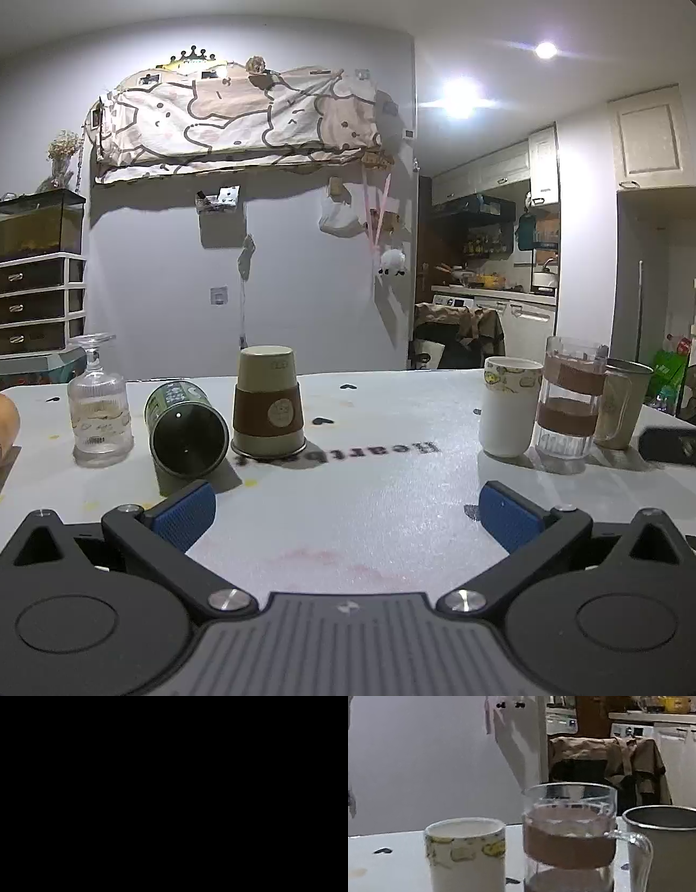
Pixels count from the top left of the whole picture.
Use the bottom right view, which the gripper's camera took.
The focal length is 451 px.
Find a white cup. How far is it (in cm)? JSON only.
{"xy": [466, 883], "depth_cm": 34.0}
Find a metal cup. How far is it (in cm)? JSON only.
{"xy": [669, 874], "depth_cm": 31.3}
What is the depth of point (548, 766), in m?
1.378
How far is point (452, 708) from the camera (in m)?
1.261
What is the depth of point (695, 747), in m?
2.095
